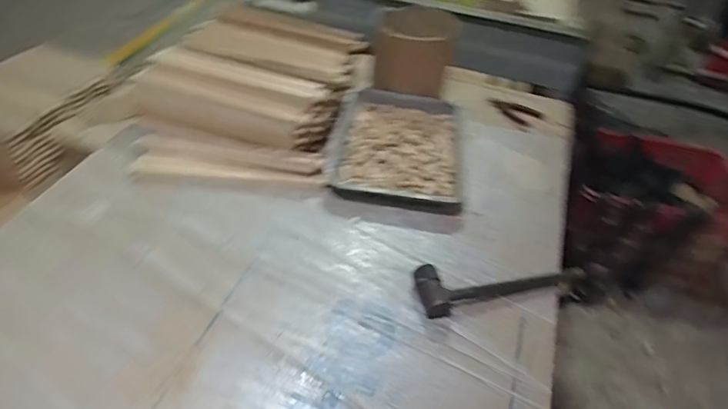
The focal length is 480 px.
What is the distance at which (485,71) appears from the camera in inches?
71.57

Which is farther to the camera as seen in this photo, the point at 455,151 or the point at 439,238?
the point at 455,151

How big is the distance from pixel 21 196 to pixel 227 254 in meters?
1.367

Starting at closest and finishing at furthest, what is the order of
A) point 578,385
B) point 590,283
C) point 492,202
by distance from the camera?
point 492,202
point 578,385
point 590,283

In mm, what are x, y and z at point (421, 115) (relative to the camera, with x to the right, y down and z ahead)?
(148, -229, 1249)

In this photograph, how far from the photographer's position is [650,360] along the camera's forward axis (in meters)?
1.747

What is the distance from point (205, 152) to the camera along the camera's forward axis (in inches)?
40.56

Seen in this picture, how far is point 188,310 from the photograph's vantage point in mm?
807

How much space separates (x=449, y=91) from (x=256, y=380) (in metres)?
0.900

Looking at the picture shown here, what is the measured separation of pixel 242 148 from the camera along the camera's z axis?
1.045 metres

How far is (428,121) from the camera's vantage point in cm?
124.6

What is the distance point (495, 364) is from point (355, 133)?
2.050 feet

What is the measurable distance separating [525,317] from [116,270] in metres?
0.710

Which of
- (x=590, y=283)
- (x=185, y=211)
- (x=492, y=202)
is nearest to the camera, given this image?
(x=185, y=211)

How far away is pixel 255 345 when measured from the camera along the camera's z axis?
2.519 feet

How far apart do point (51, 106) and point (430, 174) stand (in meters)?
1.661

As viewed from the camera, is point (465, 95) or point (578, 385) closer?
point (465, 95)

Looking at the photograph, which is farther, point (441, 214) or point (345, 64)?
point (345, 64)

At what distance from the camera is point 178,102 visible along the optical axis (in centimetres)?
102.4

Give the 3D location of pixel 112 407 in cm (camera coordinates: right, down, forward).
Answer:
(-35.5, 28.7, 68.4)

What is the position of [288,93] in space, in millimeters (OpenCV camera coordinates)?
(-160, -238, 1037)

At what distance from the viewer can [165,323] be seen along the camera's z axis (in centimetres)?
79.0

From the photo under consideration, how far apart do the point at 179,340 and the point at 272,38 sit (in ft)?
2.486
